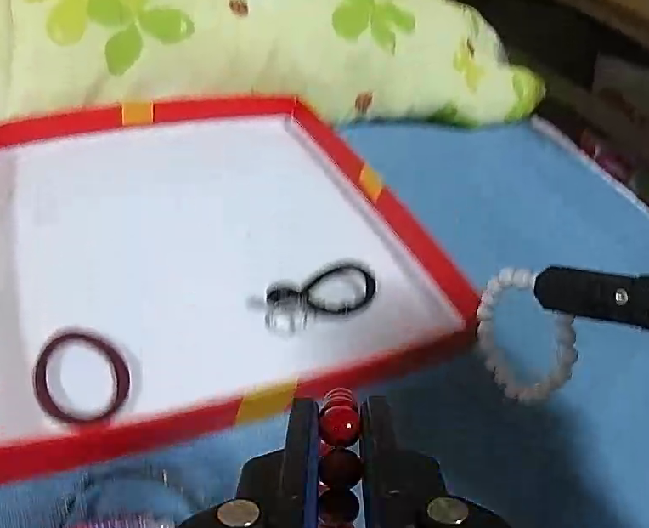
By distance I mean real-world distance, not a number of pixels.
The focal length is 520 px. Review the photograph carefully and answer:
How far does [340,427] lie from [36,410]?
0.544ft

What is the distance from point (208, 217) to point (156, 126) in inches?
4.60

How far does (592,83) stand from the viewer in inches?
34.80

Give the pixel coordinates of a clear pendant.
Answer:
[324, 294]

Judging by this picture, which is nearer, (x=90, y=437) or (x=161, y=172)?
(x=90, y=437)

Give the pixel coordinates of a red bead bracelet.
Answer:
(338, 460)

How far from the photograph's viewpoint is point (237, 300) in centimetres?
28.0

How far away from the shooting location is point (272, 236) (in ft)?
1.066

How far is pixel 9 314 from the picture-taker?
0.777 ft

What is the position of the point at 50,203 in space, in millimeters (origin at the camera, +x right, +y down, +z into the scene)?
(-178, -40, 305)

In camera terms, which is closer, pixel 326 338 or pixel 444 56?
pixel 326 338

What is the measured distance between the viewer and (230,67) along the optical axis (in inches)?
15.96

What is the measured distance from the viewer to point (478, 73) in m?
0.546

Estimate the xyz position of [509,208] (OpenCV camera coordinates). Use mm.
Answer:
(166, -50, 448)

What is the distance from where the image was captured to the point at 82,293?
0.848 feet

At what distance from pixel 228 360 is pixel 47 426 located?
3.70 inches

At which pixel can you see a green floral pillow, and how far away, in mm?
(128, 35), 361 mm

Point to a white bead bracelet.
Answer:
(527,337)

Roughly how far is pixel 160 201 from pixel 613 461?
12.73 inches

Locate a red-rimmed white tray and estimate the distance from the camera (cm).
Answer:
(183, 289), 27.7 cm

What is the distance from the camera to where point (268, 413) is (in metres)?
0.228

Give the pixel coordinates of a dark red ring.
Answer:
(83, 377)
